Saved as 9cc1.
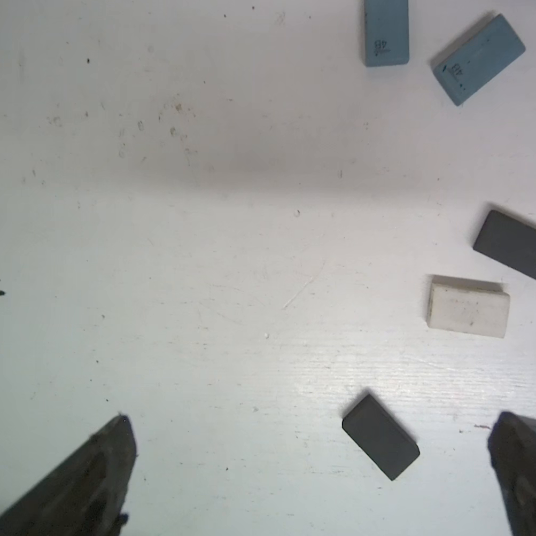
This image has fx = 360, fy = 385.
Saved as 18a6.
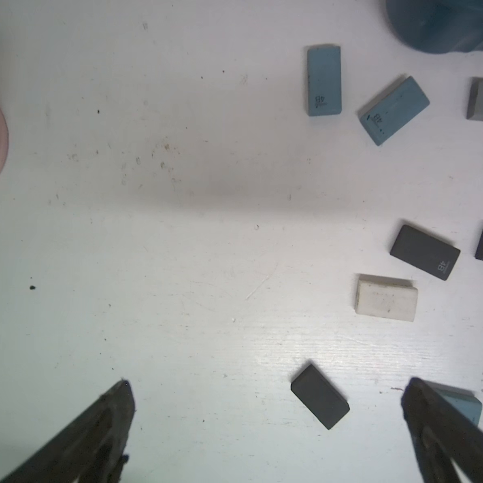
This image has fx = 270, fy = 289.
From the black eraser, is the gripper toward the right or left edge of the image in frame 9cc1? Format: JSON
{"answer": "left"}
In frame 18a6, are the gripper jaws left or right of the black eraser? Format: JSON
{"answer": "left"}
